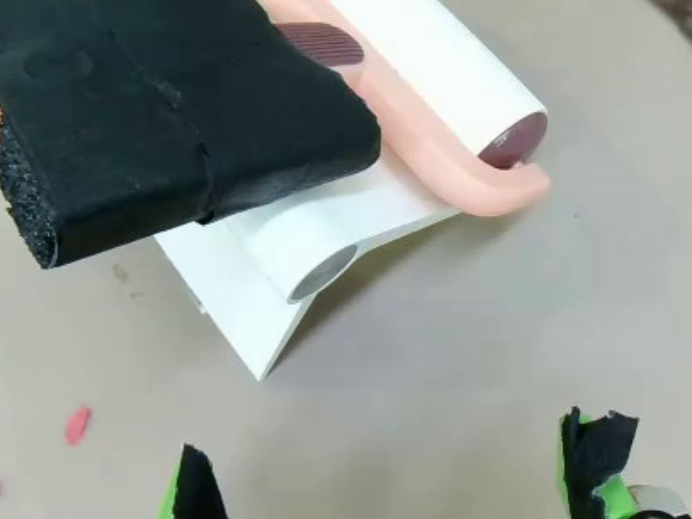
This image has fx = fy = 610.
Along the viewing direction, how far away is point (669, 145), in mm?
about 232 mm
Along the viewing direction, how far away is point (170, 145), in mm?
about 117 mm
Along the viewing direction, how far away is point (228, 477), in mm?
about 244 mm
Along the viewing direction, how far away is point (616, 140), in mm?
about 236 mm
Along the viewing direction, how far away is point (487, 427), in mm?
about 229 mm
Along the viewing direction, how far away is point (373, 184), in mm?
about 175 mm
